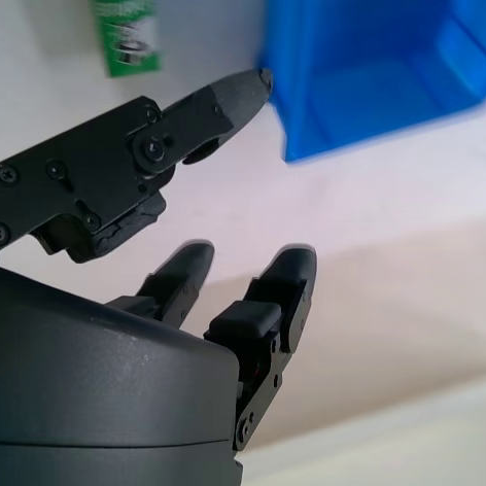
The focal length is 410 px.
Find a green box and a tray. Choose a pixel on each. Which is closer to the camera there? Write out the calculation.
Green box: at (127, 30), depth ≈ 22.7 cm
Tray: at (387, 72), depth ≈ 32.4 cm
Compare the depths: 22.7 < 32.4
Answer: green box
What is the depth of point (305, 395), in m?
0.90
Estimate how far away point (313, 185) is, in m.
0.47
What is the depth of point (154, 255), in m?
0.52
